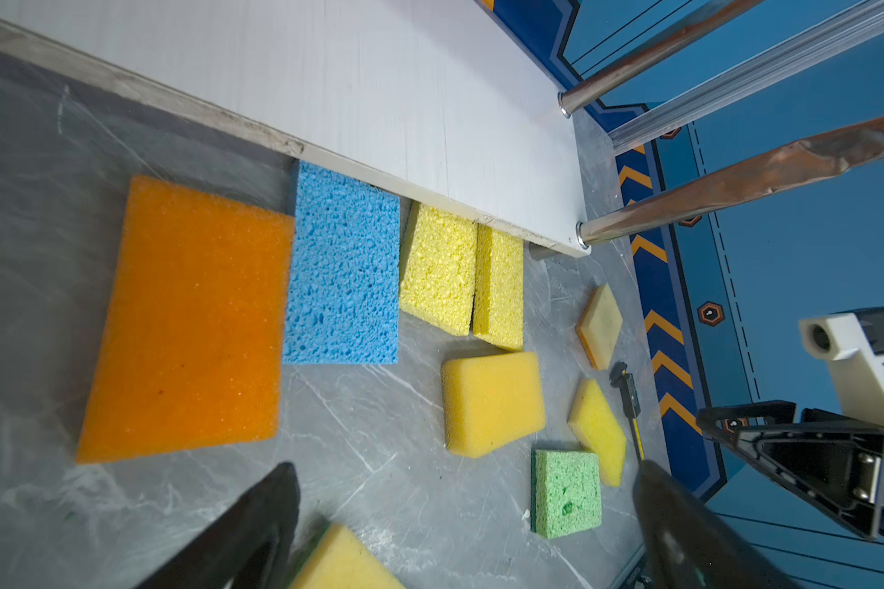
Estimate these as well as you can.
> Stitching this image onto the left end of a panorama, would the orange foam sponge at x=185, y=383 sit nearer the stitch line than the far edge?
No.
> For a time-of-flight sensor at the lens, would the thick yellow sponge at x=492, y=387 or the orange foam sponge at x=185, y=383 return its echo earlier? Answer the thick yellow sponge at x=492, y=387 or the orange foam sponge at x=185, y=383.
The orange foam sponge.
> If x runs from the photo's left edge rightward, is the thick yellow sponge at x=492, y=387's x minus the orange foam sponge at x=185, y=383's x negative?
No.
